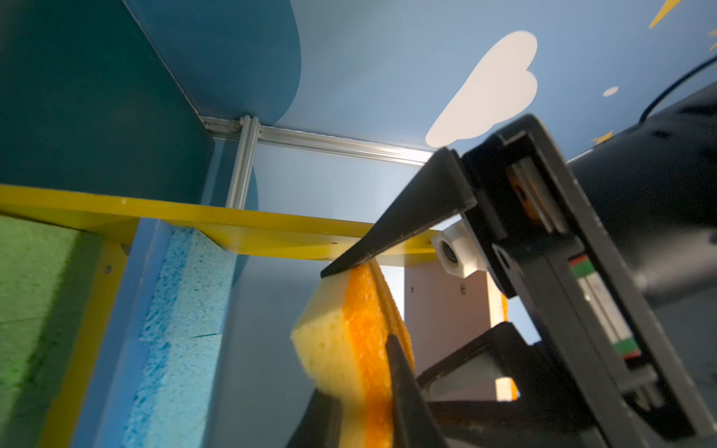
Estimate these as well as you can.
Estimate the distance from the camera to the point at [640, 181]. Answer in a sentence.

From where the picture was taken, the point at [640, 181] is about 8.6 cm away.

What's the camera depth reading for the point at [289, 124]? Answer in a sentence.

The camera is separated from the point at [289, 124] by 59.9 cm.

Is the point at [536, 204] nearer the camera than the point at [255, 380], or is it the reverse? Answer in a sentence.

For the point at [536, 204] versus the point at [255, 380], closer to the camera is the point at [536, 204].

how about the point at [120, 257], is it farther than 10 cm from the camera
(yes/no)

yes

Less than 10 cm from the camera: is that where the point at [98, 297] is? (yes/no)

no

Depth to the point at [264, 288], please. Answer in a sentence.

From the viewpoint of this photo, the point at [264, 288] is 54.0 cm away.

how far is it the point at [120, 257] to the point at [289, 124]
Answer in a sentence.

The Euclidean distance from the point at [120, 257] to the point at [289, 124] measures 40.2 cm.

